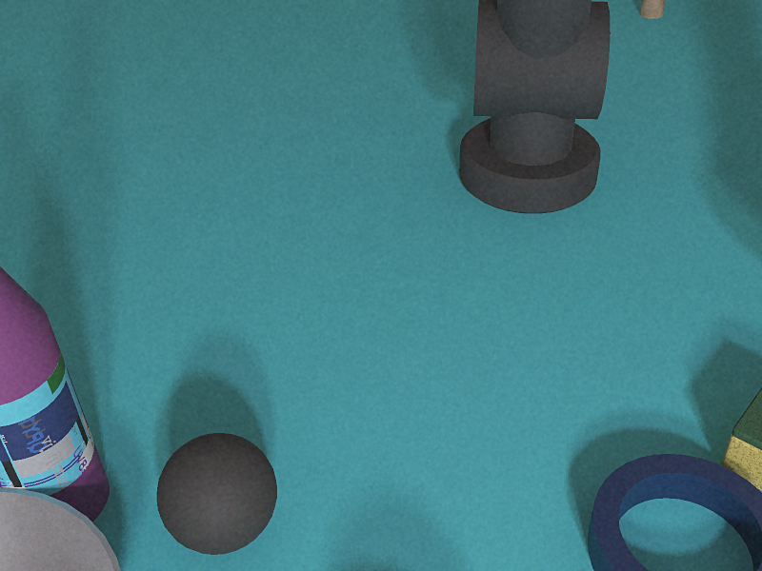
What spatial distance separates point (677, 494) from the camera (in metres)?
0.509

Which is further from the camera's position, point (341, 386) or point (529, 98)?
point (529, 98)

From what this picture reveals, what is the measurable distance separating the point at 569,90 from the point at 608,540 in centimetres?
36.3

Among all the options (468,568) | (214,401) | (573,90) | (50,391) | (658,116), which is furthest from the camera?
(658,116)

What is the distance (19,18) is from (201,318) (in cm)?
68.3

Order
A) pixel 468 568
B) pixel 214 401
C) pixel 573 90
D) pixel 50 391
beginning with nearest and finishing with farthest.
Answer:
1. pixel 50 391
2. pixel 468 568
3. pixel 214 401
4. pixel 573 90

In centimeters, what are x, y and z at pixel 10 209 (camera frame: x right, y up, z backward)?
(-33.2, 6.8, -77.3)

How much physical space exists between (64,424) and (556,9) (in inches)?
17.45

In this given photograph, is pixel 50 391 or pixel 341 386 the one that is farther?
pixel 341 386

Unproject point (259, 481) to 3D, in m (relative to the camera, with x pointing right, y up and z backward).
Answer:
(-0.066, -0.106, -0.467)

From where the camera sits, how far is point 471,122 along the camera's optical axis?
2.857 ft

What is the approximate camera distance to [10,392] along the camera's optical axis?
42.8 centimetres

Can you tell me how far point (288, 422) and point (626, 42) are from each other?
67.4 centimetres

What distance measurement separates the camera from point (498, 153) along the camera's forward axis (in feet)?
2.457

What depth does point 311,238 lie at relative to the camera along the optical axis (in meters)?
0.725

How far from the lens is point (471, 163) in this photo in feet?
2.454

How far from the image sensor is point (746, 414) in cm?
51.2

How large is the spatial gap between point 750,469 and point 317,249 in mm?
366

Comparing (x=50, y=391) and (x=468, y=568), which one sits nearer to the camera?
(x=50, y=391)

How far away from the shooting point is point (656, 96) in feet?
2.956

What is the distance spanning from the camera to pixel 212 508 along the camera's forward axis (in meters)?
0.452

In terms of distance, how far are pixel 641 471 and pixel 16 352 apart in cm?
34.7

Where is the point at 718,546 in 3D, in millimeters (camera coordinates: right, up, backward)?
(191, -148, -486)
